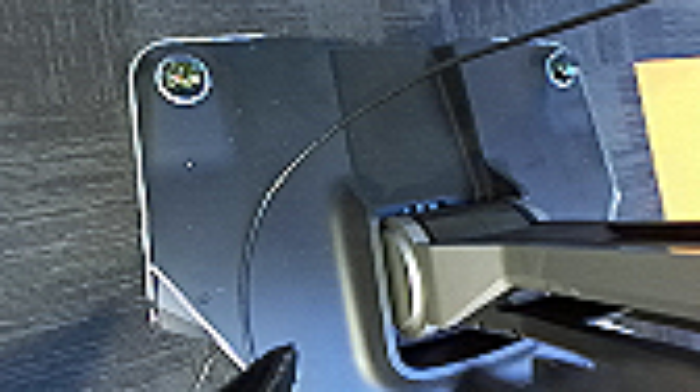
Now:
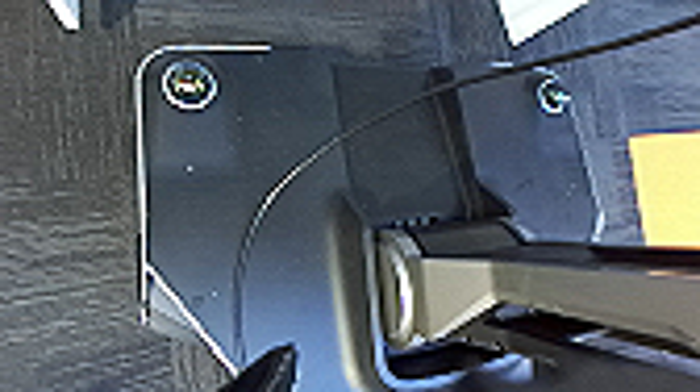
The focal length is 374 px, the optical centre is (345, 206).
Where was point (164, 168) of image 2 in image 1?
[163, 166]
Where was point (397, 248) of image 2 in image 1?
[405, 235]
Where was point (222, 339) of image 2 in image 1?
[230, 336]
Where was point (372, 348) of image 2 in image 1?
[384, 339]
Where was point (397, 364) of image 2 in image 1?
[411, 353]
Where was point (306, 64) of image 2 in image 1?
[302, 50]
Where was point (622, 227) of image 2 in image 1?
[639, 201]
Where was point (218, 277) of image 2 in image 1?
[223, 273]
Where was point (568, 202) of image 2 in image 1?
[582, 178]
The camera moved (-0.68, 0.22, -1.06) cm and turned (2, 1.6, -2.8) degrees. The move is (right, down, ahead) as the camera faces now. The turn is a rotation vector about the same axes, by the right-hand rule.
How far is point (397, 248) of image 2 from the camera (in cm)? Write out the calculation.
Same point in image 1: (405, 235)
Lens distortion: small
Without the rotation = (405, 235) rotated by (-2, -1.6, 2.8) degrees = (393, 251)
Shift in x = 393 - 397 = -4 px, too small to triangulate
Estimated depth ≈ 39.2 cm
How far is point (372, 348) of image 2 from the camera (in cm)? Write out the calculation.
Same point in image 1: (384, 339)
Lens distortion: small
Without the rotation = (384, 339) rotated by (-2, -1.6, 2.8) degrees = (367, 355)
Shift in y = 355 - 348 = 7 px, too small to triangulate
Estimated depth ≈ 42.4 cm
